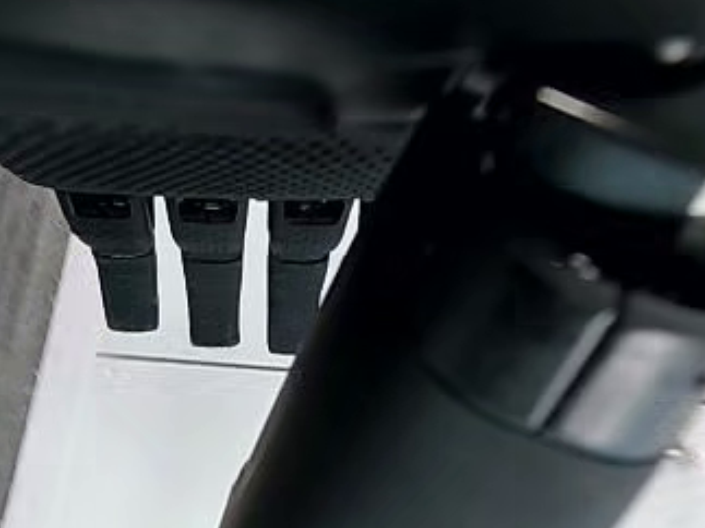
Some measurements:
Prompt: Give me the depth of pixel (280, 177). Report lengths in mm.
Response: 88

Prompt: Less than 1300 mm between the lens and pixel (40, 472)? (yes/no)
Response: yes

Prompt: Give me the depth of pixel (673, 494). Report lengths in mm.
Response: 328

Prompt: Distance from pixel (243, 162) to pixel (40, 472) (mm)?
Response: 659

